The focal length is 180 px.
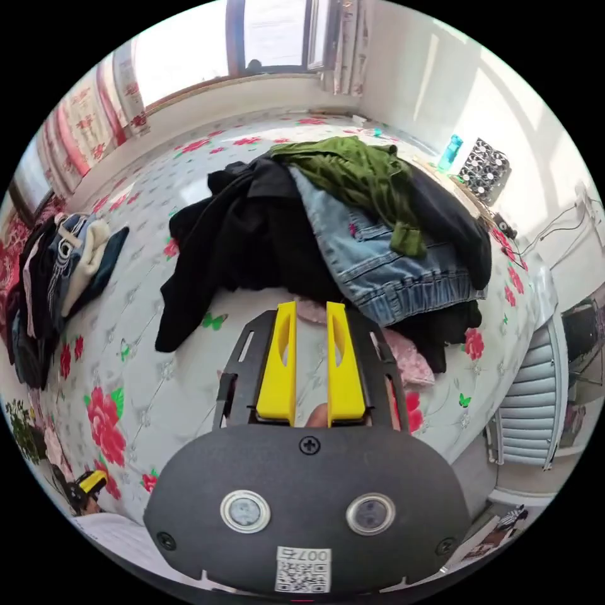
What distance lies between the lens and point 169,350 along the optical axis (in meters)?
0.24

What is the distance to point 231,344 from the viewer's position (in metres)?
0.25

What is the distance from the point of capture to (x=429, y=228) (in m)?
0.20

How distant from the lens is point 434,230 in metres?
0.20

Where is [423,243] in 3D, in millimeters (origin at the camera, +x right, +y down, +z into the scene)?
(169, -88, 200)

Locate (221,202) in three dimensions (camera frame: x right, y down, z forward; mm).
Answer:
(-128, -170, 242)

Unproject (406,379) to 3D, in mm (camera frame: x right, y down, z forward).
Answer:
(148, 100, 211)

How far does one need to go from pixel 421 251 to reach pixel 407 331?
0.11 m

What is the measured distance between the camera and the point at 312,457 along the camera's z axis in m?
0.04

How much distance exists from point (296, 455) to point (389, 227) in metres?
0.28

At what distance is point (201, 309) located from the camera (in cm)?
25.7

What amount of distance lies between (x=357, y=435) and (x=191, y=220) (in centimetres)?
39.1

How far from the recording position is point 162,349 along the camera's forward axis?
23.4 centimetres

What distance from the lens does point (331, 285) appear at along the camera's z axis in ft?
0.80

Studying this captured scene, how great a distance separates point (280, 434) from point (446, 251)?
0.29m

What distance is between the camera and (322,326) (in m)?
0.25
